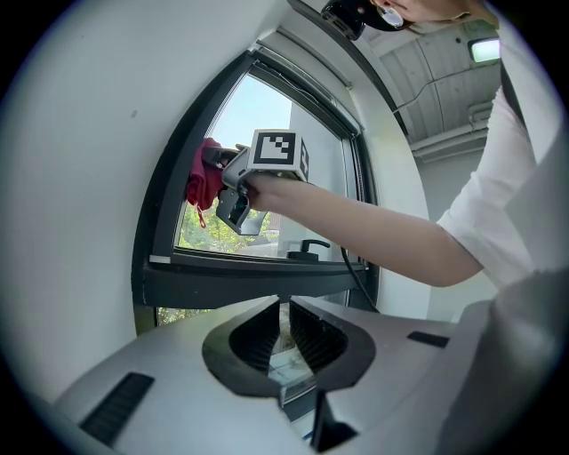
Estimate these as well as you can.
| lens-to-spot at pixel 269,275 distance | 11 in |
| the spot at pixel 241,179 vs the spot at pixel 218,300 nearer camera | the spot at pixel 241,179 |
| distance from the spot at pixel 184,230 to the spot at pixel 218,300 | 7 in |
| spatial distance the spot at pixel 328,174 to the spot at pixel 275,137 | 23 in |
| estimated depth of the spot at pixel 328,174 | 26 in |
